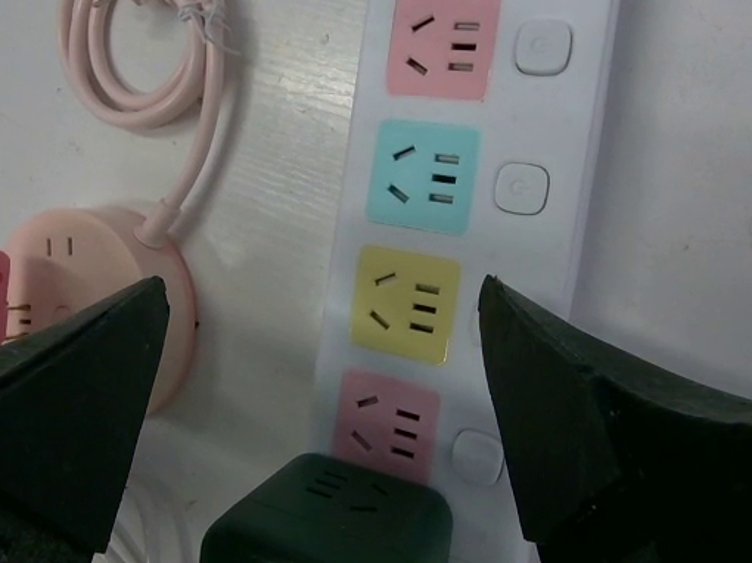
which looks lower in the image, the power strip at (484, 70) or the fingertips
the fingertips
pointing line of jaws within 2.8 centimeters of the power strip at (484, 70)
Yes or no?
no
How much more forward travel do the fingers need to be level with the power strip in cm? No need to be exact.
7
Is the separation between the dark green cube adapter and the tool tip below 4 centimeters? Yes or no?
no
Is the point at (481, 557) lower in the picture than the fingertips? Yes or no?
yes
